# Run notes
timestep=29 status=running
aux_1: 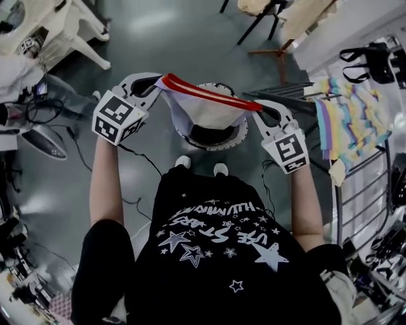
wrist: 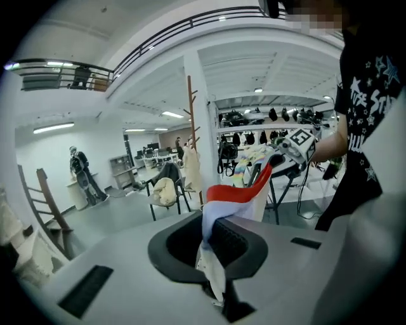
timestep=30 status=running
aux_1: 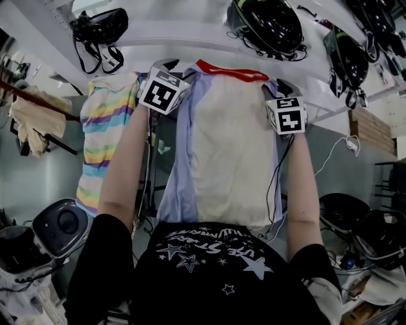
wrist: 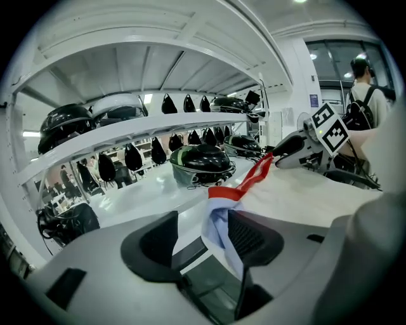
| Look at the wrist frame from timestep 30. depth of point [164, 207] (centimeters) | 47 |
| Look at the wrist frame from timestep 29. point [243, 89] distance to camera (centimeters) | 250 |
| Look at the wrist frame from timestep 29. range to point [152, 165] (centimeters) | 461 |
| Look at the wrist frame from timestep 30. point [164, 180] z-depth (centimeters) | 79 |
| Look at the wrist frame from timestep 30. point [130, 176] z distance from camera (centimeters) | 212 |
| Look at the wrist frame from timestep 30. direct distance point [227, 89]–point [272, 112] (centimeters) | 311 |
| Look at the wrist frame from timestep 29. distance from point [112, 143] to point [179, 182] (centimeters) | 350 |
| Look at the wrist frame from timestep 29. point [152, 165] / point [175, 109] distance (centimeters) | 294 |
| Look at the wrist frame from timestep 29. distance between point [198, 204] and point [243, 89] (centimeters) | 352 |
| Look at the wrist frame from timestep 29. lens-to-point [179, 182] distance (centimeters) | 110 |
